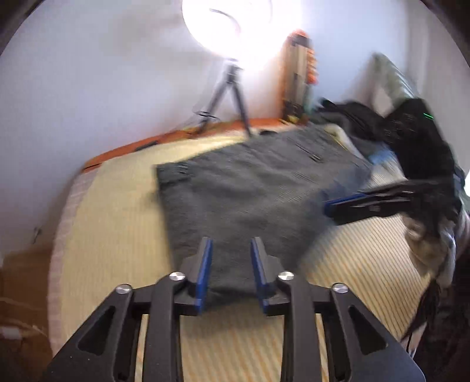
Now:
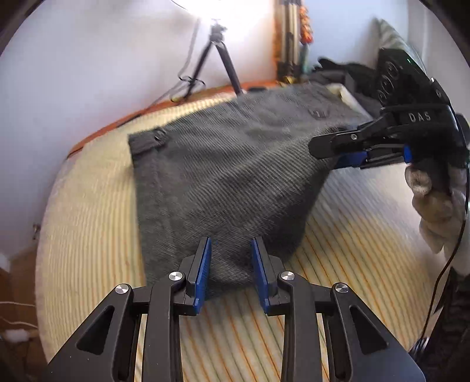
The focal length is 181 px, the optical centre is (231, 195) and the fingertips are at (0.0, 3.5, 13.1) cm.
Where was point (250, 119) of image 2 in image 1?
[261, 161]
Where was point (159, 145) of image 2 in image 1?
[184, 178]
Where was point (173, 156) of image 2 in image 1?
[196, 189]
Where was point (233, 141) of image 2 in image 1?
[246, 181]
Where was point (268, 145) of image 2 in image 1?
[276, 188]
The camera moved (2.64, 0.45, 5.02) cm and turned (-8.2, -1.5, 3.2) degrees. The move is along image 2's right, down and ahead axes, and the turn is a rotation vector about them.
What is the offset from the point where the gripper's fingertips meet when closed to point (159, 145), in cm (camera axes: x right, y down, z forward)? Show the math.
Same point in image 1: (184, 178)
Lens distortion: too large to triangulate
Estimated depth ~ 22.8 cm
Right of the camera ~ -9.9 cm
Down from the camera ~ -6.8 cm
Offset = (right, down, depth) - fingertips = (-9.9, -6.8, 22.8) - (0.0, 3.5, 13.1) = (-9.9, -10.3, 9.7) cm
Would closing now pinch that exact spot? no
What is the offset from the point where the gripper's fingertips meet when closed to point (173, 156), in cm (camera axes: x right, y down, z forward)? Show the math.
Same point in image 1: (196, 189)
Lens distortion: too large to triangulate
Estimated depth ~ 21.7 cm
Right of the camera ~ -7.4 cm
Down from the camera ~ -5.0 cm
Offset = (right, down, depth) - fingertips = (-7.4, -5.0, 21.7) - (0.0, 3.5, 13.1) = (-7.4, -8.5, 8.6) cm
Would closing now pinch that exact spot? no
